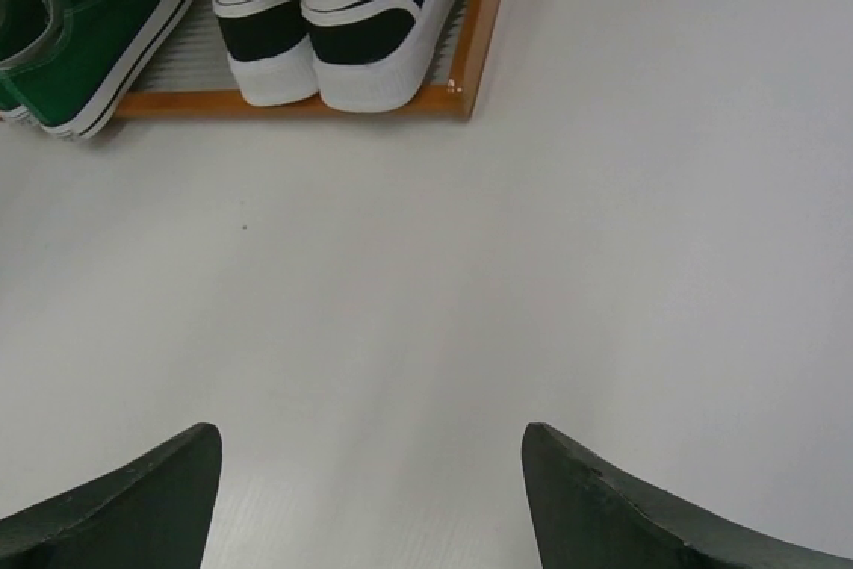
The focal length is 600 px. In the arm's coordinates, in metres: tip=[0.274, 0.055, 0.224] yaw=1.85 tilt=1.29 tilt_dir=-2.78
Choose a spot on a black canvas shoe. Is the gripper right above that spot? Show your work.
Black canvas shoe: at (262, 24)
Spot straight below the gripper: (477, 531)
Gap right in the image ≈ -0.116 m
Gap up in the image ≈ 0.329 m
Image right, in the arm's axes = (cos(yaw), sin(yaw)) = (cos(1.85), sin(1.85)) = (-0.276, 0.961)
Image up, in the arm's axes = (-sin(yaw), cos(yaw)) = (-0.961, -0.276)
Move = gap right × image right + gap up × image up = -0.116 × (-0.276, 0.961) + 0.329 × (-0.961, -0.276) = (-0.284, -0.202) m
Target = tip + move = (0.274, 0.055) + (-0.284, -0.202) = (-0.010, -0.147) m
Distance to move = √((-0.284)² + (-0.202)²) = 0.349 m
Lined up (within 0.02 m)? 0.349 ≥ 0.02, so no
